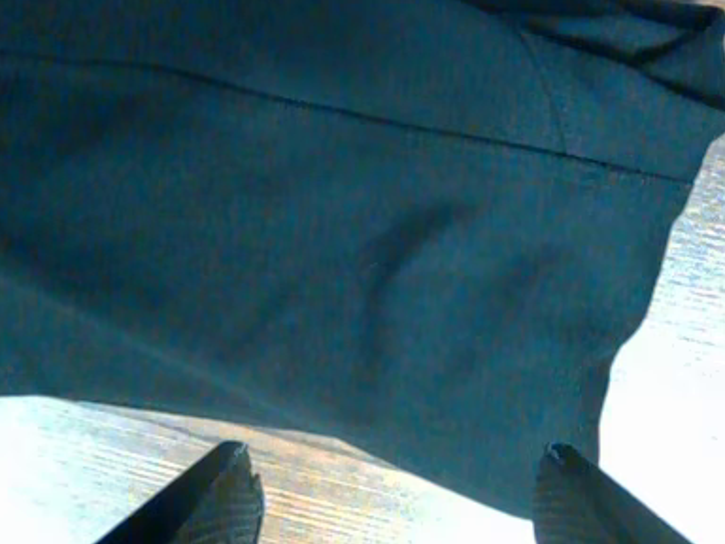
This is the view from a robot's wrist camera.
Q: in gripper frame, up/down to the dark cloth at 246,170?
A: 1.8cm up.
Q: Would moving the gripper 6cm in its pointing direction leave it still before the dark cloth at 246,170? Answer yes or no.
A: Yes.
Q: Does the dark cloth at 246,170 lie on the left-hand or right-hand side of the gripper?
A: Left.
